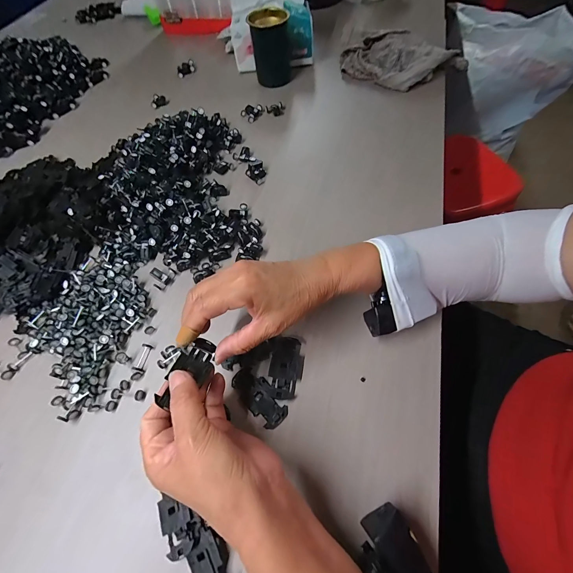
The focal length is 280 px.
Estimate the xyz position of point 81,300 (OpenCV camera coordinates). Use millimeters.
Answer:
(-239, 16, 335)

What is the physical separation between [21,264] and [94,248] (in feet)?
0.298

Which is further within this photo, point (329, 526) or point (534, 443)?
point (534, 443)

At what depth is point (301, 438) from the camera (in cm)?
27.8

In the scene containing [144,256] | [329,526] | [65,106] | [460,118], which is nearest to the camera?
[329,526]

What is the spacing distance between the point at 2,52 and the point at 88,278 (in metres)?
0.641

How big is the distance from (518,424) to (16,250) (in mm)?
663

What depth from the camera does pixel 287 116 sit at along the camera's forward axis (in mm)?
541

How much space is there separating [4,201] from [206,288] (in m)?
0.389

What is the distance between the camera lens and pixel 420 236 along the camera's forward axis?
0.301m

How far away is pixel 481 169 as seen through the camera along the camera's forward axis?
2.432 ft

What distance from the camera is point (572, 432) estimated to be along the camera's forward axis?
0.267 metres

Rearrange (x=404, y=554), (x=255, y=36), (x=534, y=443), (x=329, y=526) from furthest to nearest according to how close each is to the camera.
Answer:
(x=255, y=36) > (x=534, y=443) > (x=329, y=526) > (x=404, y=554)

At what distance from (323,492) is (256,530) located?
0.312 feet

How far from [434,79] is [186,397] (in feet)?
2.175

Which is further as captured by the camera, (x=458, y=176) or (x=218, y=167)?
(x=458, y=176)

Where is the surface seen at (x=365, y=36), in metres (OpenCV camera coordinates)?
(0.150, -0.477, 0.536)

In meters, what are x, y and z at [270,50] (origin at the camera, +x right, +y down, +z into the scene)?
(-0.030, -0.441, 0.530)

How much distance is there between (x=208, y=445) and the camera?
0.193 m

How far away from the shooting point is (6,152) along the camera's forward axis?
0.530 metres

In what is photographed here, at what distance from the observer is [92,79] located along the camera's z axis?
63.4 cm

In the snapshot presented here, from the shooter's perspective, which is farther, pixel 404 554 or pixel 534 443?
pixel 534 443

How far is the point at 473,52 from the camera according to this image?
83.3 centimetres
